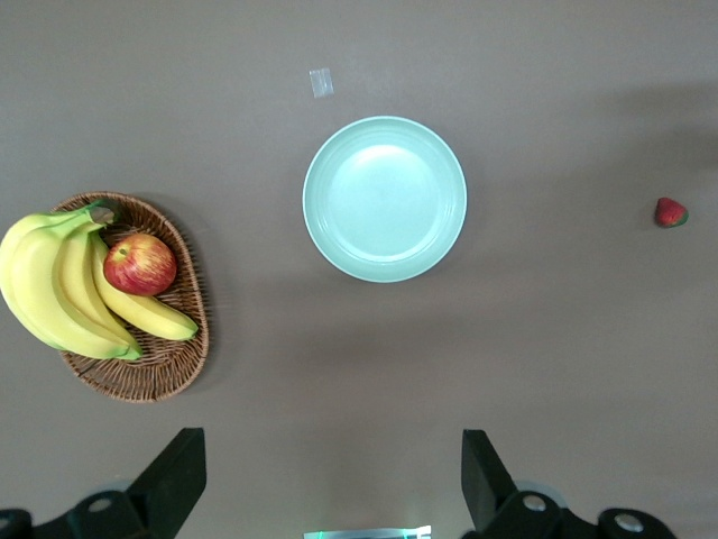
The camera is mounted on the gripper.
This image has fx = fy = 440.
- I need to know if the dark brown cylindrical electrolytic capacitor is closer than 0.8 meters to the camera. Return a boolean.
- I don't see any dark brown cylindrical electrolytic capacitor in this image.
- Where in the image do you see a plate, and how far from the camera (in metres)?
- (x=385, y=197), 0.540 meters
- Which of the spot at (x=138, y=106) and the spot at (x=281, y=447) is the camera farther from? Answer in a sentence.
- The spot at (x=281, y=447) is the more distant one.
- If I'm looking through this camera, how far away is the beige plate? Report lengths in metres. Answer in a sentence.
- I can't see the beige plate here.
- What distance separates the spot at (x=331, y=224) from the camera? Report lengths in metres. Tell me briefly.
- About 0.544 meters.
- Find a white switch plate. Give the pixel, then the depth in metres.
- I can't see the white switch plate here.
